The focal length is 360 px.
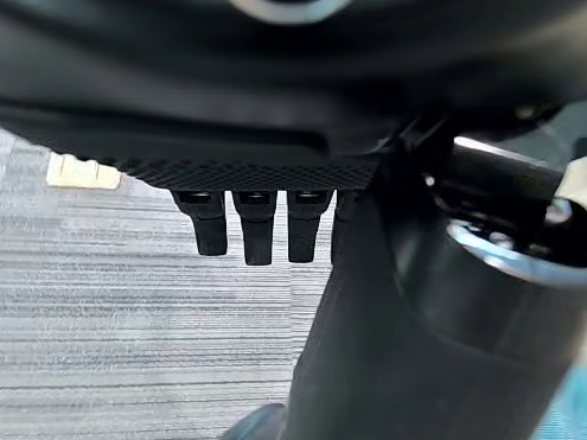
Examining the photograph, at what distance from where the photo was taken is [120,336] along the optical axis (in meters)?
0.561

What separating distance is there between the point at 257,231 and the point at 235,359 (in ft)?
1.584

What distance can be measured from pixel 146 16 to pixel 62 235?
66.2 cm

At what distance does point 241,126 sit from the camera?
61mm

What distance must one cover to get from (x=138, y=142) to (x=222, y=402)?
582mm

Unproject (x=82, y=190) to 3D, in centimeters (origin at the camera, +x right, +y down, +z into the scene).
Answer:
(-36.7, -5.1, 61.8)

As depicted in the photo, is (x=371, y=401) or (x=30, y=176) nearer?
(x=371, y=401)

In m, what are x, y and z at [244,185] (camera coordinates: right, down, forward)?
(-0.012, -0.008, 0.089)

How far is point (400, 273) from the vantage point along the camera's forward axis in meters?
0.062

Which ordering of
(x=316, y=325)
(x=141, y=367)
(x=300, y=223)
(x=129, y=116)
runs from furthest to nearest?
(x=141, y=367)
(x=300, y=223)
(x=316, y=325)
(x=129, y=116)

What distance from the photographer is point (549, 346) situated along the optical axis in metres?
0.057

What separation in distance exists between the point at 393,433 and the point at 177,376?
56.5cm

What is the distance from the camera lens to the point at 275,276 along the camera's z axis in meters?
0.616

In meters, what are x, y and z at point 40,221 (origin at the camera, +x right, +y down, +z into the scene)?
(-0.426, 0.002, 0.596)

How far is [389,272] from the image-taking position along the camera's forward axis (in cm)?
6.3

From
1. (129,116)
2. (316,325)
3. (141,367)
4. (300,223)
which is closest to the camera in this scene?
(129,116)

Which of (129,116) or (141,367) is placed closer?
(129,116)

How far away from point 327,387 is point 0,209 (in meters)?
0.722

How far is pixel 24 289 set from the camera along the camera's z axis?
22.15 inches

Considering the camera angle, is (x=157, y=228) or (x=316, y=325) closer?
(x=316, y=325)

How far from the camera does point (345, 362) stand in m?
0.073

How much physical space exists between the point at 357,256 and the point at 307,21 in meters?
0.041

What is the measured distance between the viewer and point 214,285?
1.967 ft
